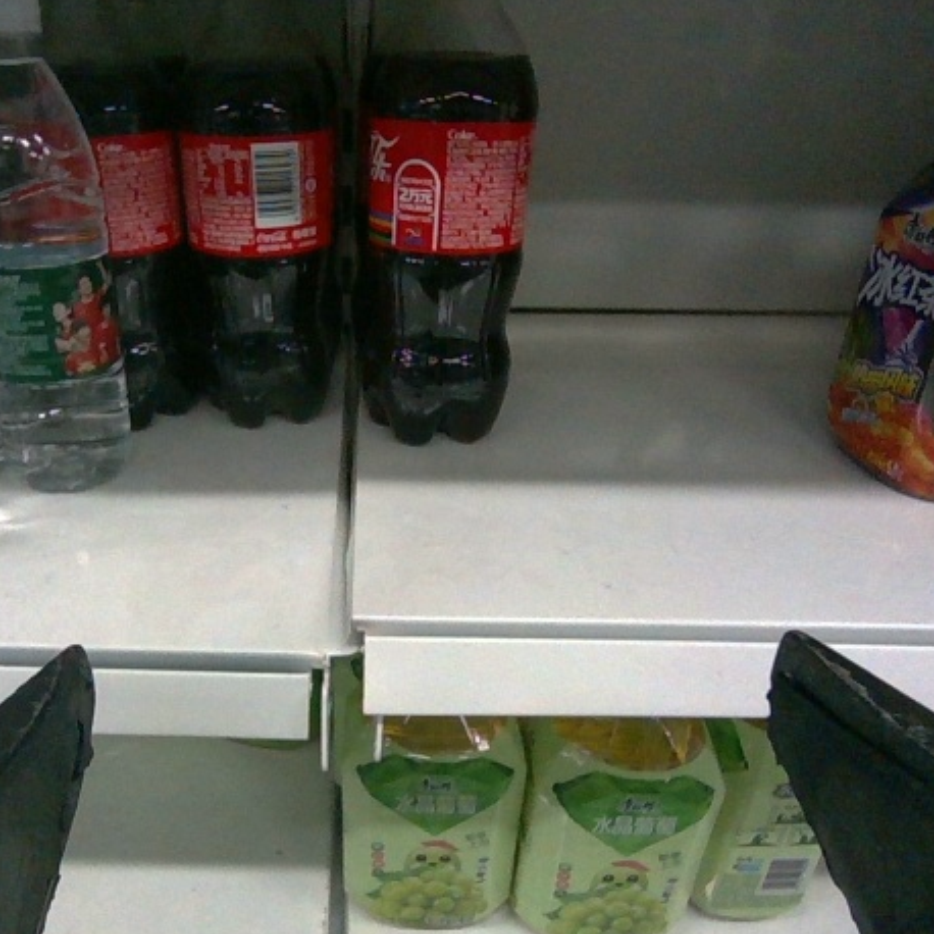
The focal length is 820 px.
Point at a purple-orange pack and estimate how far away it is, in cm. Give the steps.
Pixel: (918, 343)
Edges: (908, 188), (908, 494)
Span in pixels = 494 - 188 = 306 px
True span: about 14.3 cm
Distance from the camera = focal length * true span / span in pixels = 820 * 14.3 / 306 = 38.3 cm
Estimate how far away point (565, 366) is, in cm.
52.9
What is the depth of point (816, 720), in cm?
9.0
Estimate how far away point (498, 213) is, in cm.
37.9
